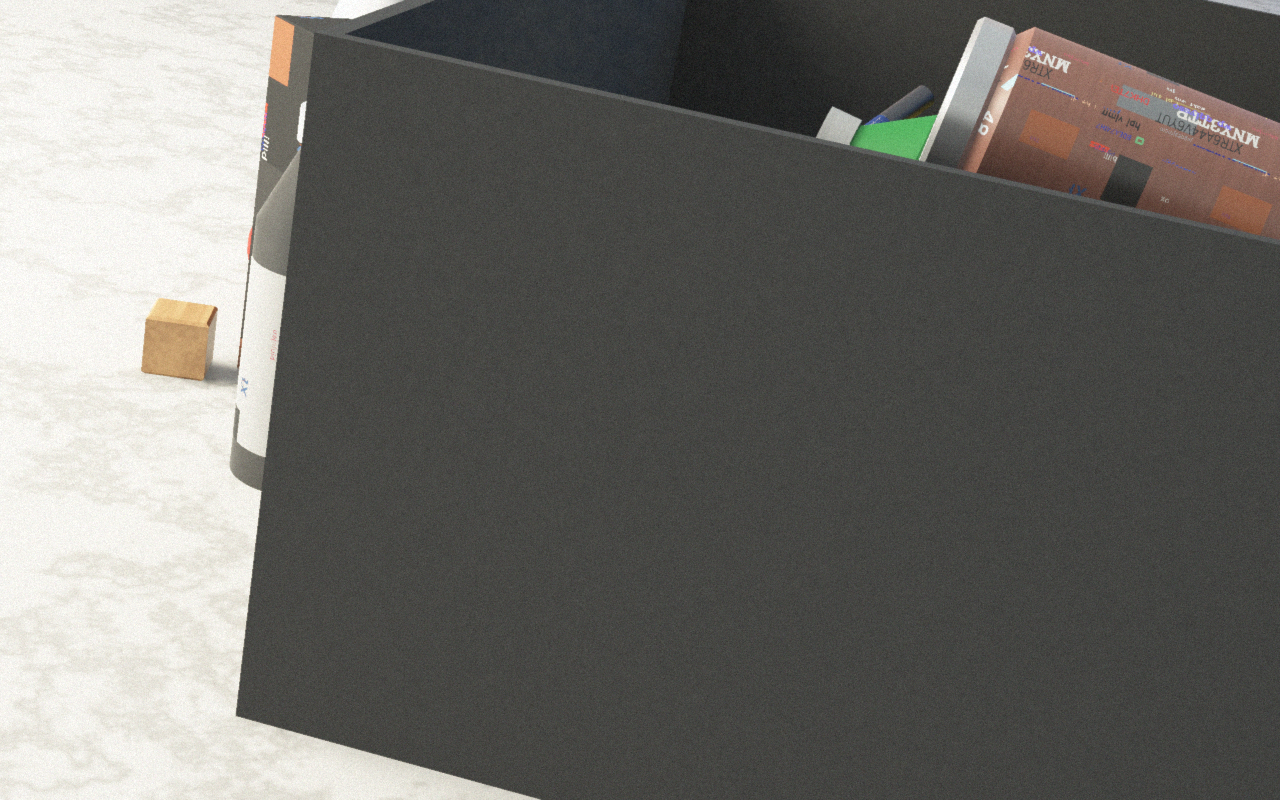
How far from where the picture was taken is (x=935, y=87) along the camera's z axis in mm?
1079

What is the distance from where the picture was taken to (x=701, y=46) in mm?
1099

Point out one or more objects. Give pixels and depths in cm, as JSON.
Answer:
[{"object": "cube", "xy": [179, 339], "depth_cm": 84.3}]

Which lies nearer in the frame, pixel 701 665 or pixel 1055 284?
pixel 1055 284

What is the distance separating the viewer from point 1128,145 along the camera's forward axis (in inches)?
25.66

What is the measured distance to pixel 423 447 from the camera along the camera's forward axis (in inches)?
21.86

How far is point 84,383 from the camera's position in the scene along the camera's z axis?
0.826m

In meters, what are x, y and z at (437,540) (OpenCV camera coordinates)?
(-0.061, 0.042, 0.564)

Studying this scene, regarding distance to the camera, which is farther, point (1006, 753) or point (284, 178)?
point (284, 178)

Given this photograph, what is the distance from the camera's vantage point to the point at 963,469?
52.3 cm

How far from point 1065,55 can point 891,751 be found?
26.2cm

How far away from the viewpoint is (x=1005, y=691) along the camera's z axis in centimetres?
54.2

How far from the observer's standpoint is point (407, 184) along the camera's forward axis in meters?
0.531

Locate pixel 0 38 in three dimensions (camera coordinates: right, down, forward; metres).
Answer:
(-0.477, -0.270, 1.404)

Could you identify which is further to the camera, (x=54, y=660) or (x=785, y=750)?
(x=54, y=660)

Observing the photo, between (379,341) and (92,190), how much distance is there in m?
0.605

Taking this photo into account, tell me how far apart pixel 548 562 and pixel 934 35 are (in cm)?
60.3

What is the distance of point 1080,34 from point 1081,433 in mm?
594
